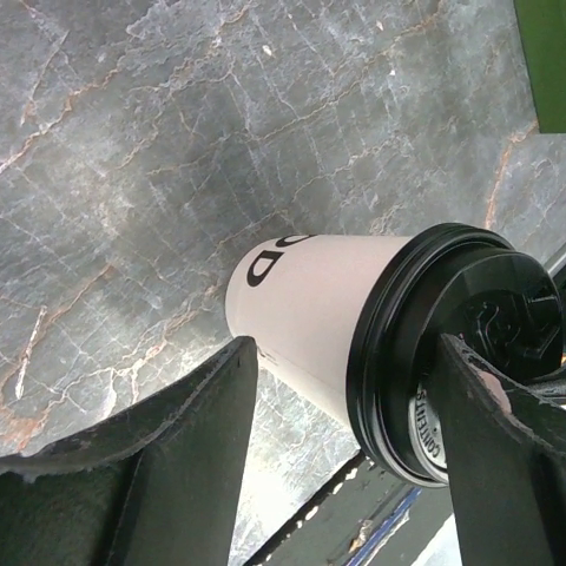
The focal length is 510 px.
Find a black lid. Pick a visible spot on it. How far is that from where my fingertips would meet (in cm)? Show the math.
Where the fingertips would meet: at (343, 348), depth ≈ 14.9 cm
Black lid: at (461, 288), depth ≈ 15.1 cm
Forward = object depth - fingertip depth = 15.1 - 14.9 = 0.2 cm
Right of the fingertips ≈ 3.5 cm
Down from the fingertips ≈ -1.7 cm
Straight-line distance = √(forward² + right² + down²) = √(0.2² + 3.5² + (-1.7)²) = 3.9 cm
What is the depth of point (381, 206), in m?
0.289
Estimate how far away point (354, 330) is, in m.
0.148
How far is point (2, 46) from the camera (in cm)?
16.2
